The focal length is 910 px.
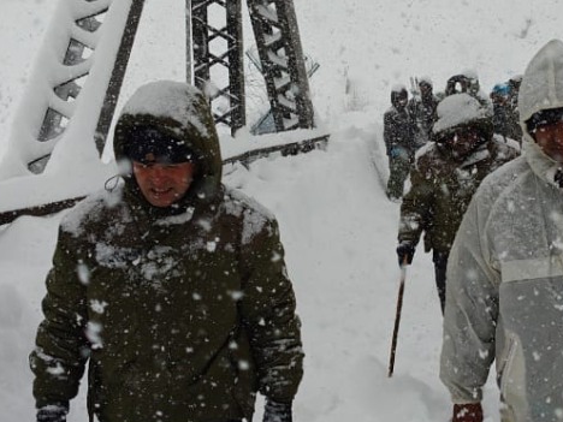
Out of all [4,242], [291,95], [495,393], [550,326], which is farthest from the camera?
[291,95]

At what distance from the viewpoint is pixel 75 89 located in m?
6.91

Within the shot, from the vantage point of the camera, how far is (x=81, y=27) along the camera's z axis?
7.07m

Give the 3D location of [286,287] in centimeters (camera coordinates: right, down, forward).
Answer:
(2, 25, 302)

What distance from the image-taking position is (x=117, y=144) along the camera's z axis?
2855 millimetres

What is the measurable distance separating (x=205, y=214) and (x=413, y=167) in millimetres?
3022

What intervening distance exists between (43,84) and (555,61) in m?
4.66

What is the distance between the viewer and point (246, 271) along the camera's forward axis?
2946 mm

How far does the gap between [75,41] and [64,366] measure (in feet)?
14.7

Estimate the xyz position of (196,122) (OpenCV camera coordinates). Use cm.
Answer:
(-25, -27, 285)

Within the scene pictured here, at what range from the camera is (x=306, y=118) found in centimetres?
1395

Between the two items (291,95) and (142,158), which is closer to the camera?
(142,158)

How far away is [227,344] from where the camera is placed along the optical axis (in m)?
2.95

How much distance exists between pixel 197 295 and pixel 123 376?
349 mm

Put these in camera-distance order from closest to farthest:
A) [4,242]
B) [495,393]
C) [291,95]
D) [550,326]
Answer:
[550,326] < [4,242] < [495,393] < [291,95]

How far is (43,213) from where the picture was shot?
5.31 metres

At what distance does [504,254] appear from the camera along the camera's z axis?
2748mm

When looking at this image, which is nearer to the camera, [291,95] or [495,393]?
[495,393]

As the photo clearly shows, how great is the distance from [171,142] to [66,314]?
64 centimetres

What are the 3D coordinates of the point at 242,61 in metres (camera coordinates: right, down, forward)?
(-0.44, -1.77, 11.21)

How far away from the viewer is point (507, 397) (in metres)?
2.77

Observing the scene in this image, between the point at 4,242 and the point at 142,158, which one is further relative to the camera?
the point at 4,242

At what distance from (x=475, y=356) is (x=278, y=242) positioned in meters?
0.76
